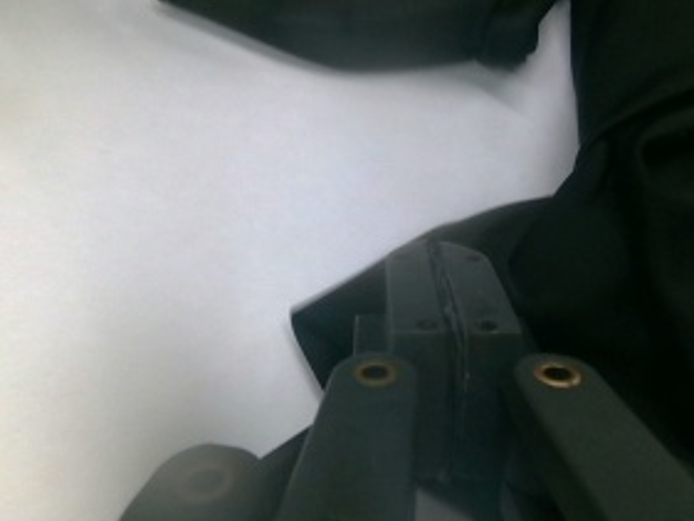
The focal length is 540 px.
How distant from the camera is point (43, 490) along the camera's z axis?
0.11m

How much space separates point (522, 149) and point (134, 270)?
4.03 inches

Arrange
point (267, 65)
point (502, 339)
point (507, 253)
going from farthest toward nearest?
point (267, 65), point (507, 253), point (502, 339)

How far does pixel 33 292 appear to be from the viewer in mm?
130

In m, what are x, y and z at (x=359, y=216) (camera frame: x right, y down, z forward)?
(0.003, -0.011, 0.133)

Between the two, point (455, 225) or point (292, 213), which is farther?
point (292, 213)

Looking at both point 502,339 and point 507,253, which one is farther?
point 507,253

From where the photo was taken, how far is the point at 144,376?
0.12m

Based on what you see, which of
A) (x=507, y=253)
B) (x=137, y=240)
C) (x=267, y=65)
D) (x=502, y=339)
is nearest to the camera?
(x=502, y=339)

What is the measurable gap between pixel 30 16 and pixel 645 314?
19.5 cm

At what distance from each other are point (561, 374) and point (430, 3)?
111mm

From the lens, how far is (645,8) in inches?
5.65

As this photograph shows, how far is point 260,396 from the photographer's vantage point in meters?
0.12

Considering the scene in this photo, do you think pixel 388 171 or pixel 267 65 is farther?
pixel 267 65

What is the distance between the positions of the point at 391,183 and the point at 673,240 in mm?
66

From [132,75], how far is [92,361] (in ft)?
0.28

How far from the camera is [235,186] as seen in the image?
0.14 m

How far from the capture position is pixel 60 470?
4.37 inches

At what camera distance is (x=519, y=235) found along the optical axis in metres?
0.11

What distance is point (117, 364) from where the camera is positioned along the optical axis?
0.12 meters

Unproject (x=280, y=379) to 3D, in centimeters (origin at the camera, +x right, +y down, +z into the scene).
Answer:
(-1.4, 2.5, 11.6)

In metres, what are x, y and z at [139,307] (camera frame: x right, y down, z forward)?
(-0.047, 0.011, 0.126)

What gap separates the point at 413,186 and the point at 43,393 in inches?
3.78
